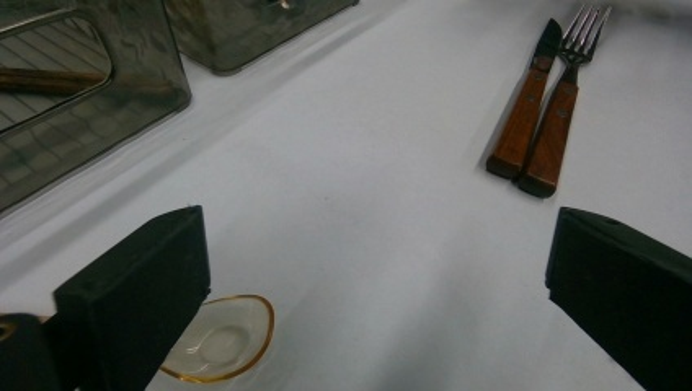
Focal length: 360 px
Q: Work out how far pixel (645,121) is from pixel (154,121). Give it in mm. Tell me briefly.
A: The vector from pixel (645,121) to pixel (154,121) has a length of 284 mm.
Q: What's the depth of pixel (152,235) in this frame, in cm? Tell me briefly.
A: Looking through the camera, pixel (152,235) is about 7.2 cm away.
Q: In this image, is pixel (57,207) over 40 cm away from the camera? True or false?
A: False
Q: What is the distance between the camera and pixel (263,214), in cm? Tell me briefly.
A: Along the camera's viewing axis, pixel (263,214) is 15.4 cm out.
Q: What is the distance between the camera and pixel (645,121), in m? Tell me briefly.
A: Measured from the camera, pixel (645,121) is 0.215 m away.
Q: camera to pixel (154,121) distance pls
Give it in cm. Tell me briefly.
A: The depth of pixel (154,121) is 18.0 cm.
